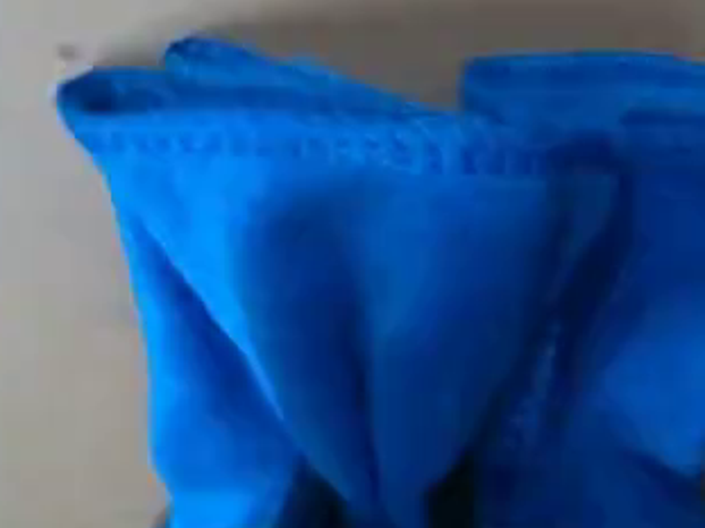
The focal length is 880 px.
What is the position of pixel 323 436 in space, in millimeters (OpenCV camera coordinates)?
(-4, 25, 133)

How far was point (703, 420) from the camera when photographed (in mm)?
160

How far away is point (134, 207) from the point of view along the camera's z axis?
13.6cm

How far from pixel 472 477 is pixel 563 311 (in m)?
0.030

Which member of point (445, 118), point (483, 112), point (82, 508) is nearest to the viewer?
point (445, 118)

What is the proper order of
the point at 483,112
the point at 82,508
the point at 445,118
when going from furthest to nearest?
the point at 82,508 → the point at 483,112 → the point at 445,118

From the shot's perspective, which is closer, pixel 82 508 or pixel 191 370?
pixel 191 370

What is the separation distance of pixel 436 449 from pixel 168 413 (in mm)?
44

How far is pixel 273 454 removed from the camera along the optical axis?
145 millimetres

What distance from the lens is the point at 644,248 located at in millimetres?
144

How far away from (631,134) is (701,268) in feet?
0.090

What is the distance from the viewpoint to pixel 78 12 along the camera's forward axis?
143mm

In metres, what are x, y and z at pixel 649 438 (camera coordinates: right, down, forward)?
(0.054, 0.032, 0.158)

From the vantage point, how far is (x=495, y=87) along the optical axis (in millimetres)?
148

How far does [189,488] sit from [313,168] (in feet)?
0.193

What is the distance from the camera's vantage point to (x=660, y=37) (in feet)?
0.489

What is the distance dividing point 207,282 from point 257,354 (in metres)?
0.013

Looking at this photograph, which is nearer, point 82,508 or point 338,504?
point 338,504

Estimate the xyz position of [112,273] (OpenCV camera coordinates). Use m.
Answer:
(-0.044, 0.001, 0.169)

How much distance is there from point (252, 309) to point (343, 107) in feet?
0.107

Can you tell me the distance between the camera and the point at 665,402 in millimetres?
155

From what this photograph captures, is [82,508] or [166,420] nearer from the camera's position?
[166,420]

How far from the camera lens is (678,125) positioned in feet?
0.464
